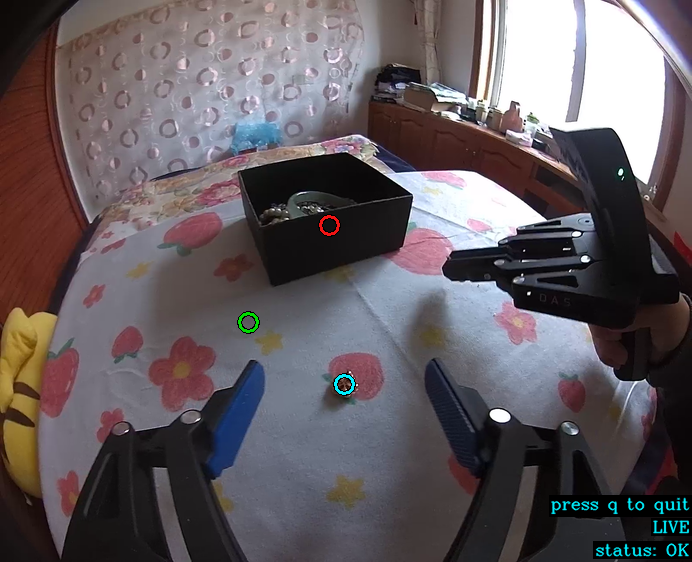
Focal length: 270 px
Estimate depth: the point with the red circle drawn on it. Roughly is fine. 188 mm
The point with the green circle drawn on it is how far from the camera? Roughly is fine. 181 mm
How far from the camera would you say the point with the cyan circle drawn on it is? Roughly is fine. 149 mm
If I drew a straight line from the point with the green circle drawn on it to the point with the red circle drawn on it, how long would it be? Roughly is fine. 91 mm
